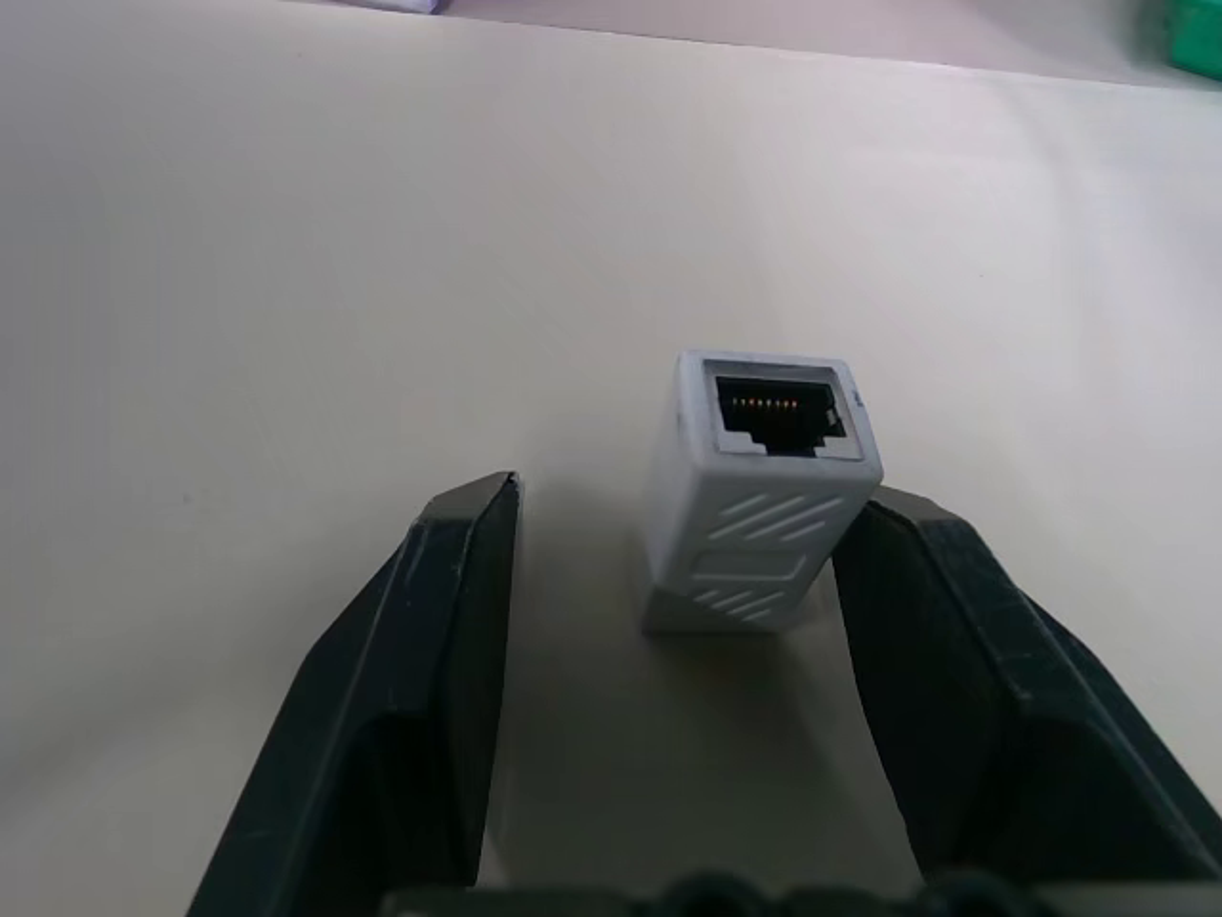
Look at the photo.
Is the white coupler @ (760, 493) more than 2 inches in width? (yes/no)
no

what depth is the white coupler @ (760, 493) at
8.2 centimeters

